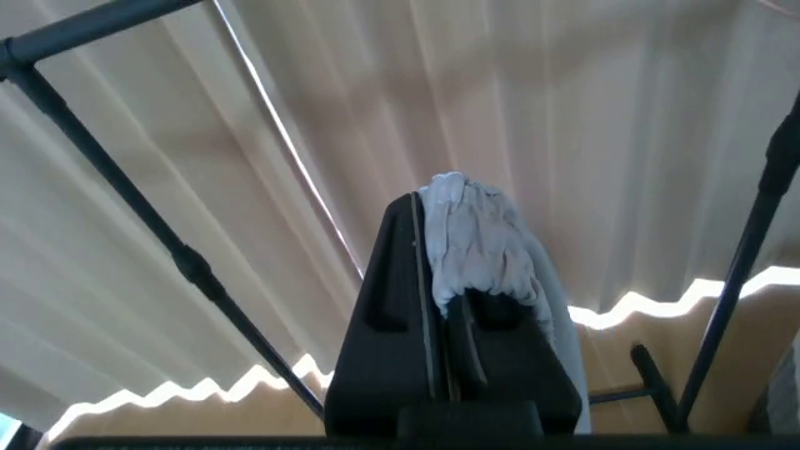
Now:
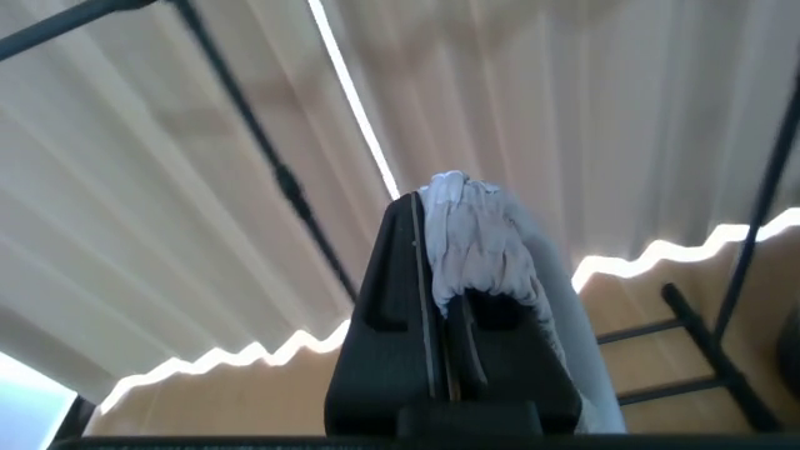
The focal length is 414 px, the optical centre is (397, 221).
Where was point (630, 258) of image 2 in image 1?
[601, 310]
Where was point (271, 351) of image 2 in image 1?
[226, 388]
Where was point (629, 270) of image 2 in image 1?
[600, 322]
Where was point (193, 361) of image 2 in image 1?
[143, 395]
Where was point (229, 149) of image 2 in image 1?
[166, 194]
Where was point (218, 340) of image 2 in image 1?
[169, 376]
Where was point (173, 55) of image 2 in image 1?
[94, 100]
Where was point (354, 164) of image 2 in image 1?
[302, 214]
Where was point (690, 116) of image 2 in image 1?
[664, 178]
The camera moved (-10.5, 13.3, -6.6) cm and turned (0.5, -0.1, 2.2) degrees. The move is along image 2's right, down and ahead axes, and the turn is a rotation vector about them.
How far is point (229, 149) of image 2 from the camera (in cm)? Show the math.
Same point in image 1: (166, 194)
Lens distortion: small
Without the rotation = (166, 194) rotated by (-0.5, 0.1, -2.2) degrees = (166, 207)
Disparity in x = 166 − 229 = -63 px
Pixels from centre = 166 − 397 = -231 px
Depth = (focal length × move right − pixels from centre × move ahead) / disparity = (414 × (-10.5) − (-231) × (-6.6)) / (-63) = (-4347 − 1524.6) / (-63) = -5871.6 / (-63) = 93.2 cm
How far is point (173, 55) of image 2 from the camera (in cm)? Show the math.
Same point in image 1: (94, 100)
Lens distortion: small
Without the rotation = (94, 100) rotated by (-0.5, 0.1, -2.2) degrees = (91, 116)
Disparity in x = 91 − 173 = -82 px
Pixels from centre = 91 − 397 = -306 px
Depth = (focal length × move right − pixels from centre × move ahead) / disparity = (414 × (-10.5) − (-306) × (-6.6)) / (-82) = (-4347 − 2019.6) / (-82) = -6366.6 / (-82) = 77.6 cm
